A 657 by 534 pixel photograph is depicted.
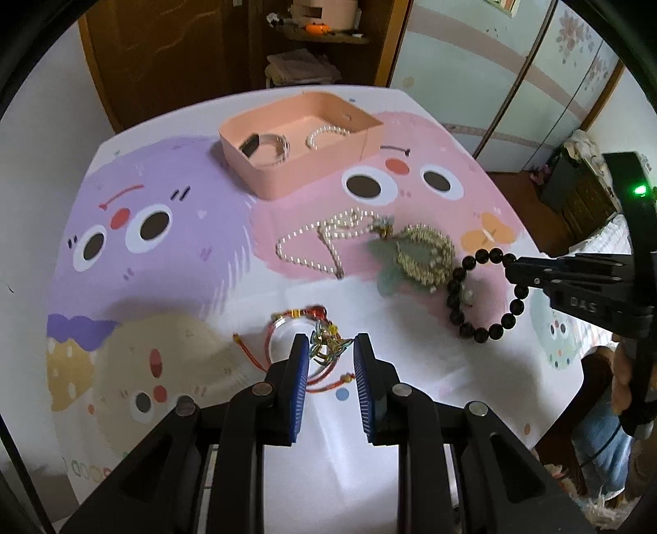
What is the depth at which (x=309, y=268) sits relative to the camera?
8.89 inches

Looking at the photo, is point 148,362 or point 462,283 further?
point 462,283

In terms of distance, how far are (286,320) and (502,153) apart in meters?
1.83

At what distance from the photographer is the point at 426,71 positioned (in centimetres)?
66.6

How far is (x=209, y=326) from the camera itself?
19.3cm

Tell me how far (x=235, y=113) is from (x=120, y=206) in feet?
0.77

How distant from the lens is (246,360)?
0.608 feet

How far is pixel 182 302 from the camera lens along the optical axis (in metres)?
0.20

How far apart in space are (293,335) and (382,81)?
91.1 centimetres

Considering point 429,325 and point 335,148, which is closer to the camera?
point 429,325

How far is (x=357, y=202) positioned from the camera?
0.27 meters

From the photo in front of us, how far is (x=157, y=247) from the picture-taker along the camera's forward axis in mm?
220

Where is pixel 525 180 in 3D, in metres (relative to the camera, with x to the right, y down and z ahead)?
(1.695, -0.839, 1.542)

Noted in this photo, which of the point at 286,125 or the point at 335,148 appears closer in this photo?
the point at 335,148

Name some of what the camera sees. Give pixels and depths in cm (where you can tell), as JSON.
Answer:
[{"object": "red bracelet", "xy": [288, 329]}, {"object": "bench", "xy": [411, 370], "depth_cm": 19.4}, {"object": "pink box", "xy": [300, 144], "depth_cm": 30.0}, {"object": "small gold charm", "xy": [327, 347]}, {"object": "pearl necklace", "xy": [325, 242]}]

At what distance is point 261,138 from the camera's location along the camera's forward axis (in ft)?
0.94

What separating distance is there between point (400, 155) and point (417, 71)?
733 mm

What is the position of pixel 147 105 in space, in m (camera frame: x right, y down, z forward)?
(-0.983, -0.952, 0.873)
